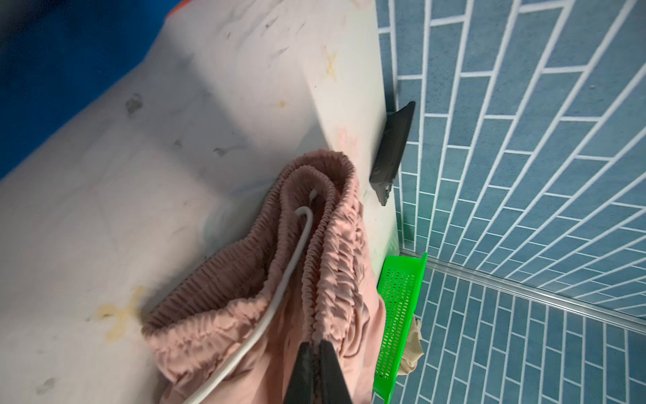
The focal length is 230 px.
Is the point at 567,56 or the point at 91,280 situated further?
the point at 567,56

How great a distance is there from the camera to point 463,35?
260mm

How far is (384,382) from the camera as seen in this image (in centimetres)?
54.3

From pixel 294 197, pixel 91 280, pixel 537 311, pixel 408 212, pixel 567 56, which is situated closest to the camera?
pixel 91 280

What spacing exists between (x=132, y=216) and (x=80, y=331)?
47mm

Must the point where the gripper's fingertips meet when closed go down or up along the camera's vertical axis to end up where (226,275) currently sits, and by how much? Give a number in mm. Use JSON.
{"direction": "up", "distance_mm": 20}

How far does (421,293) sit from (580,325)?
1.436 ft

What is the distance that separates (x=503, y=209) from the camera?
0.474 m

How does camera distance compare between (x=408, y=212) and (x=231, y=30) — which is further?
(x=408, y=212)

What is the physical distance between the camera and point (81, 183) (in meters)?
0.082

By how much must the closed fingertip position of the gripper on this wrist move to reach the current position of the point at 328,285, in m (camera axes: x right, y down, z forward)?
(0.007, -0.022, 0.011)

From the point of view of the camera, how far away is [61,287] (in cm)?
8.3

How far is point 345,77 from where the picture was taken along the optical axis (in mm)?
228

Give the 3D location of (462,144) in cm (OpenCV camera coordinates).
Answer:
(25.1, -11.8, 38.2)

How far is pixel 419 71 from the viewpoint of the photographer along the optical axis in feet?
1.031

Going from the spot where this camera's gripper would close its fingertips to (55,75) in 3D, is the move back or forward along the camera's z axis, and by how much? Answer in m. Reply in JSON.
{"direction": "back", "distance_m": 0.024}

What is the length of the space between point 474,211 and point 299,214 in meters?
0.531

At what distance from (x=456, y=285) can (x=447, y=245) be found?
20.1 centimetres

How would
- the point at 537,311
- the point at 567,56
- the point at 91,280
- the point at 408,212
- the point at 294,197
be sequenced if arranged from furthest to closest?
the point at 537,311 > the point at 408,212 > the point at 567,56 > the point at 294,197 > the point at 91,280

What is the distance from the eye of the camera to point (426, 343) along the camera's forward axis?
79.2 cm

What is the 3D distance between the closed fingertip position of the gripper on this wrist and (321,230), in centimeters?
5.8

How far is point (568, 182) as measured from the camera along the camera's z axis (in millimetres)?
356

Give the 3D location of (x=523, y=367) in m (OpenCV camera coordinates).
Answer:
(0.639, 0.419, 0.685)

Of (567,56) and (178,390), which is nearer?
(178,390)

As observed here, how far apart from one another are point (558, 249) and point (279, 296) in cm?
69.1

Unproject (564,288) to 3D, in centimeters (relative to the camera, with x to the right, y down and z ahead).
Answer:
(72.6, 18.5, 65.3)

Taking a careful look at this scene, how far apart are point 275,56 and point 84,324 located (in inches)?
6.40
